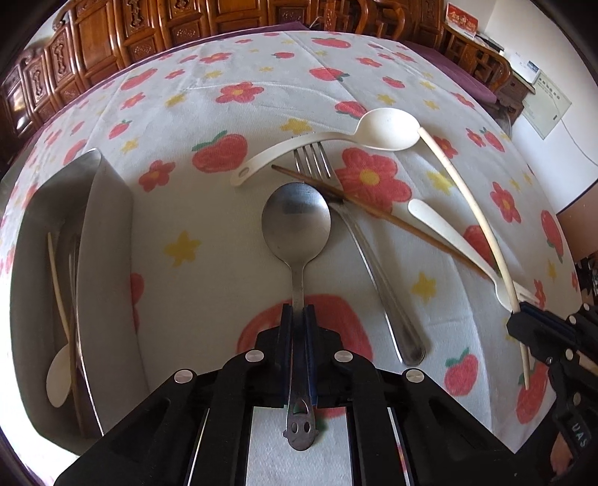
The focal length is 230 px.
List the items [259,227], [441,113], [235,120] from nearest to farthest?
[259,227] → [235,120] → [441,113]

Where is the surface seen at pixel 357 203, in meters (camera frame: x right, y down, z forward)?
(0.042, -0.036, 0.157)

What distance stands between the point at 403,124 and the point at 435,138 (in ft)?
0.216

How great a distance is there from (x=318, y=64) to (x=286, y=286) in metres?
0.322

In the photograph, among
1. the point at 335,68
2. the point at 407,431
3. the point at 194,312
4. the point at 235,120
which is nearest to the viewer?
the point at 407,431

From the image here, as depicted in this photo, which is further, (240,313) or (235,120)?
(235,120)

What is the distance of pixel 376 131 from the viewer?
7.11 inches

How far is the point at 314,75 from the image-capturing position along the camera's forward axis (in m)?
0.234

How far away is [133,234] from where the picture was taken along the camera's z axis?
0.143 metres

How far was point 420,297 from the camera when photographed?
0.449 ft

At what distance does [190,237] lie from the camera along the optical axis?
14.5cm

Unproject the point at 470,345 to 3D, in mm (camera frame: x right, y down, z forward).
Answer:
(127, 67, 124)

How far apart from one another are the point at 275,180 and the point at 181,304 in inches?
4.27

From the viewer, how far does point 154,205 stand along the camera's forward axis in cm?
15.3

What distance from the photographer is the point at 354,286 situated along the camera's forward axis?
13.8cm

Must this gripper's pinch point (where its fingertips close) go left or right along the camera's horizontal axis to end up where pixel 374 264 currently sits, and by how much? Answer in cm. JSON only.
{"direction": "right", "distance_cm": 4.9}

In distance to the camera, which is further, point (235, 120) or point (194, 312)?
point (235, 120)

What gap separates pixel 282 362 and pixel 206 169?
155mm

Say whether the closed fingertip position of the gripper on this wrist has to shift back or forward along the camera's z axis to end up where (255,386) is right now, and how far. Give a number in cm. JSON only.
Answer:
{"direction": "back", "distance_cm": 6.1}

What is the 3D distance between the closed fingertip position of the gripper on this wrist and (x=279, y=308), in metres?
0.011

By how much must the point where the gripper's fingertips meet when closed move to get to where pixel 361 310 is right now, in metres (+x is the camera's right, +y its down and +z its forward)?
(0.038, -0.001, 0.002)

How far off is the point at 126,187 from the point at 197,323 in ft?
0.420

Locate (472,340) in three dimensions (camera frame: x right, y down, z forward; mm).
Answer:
(129, 64, 126)

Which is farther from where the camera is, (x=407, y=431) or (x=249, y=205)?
(x=249, y=205)

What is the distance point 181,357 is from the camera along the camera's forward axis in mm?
116

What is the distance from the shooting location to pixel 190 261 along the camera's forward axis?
13.9 centimetres

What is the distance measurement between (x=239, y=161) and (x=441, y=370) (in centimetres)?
21.7
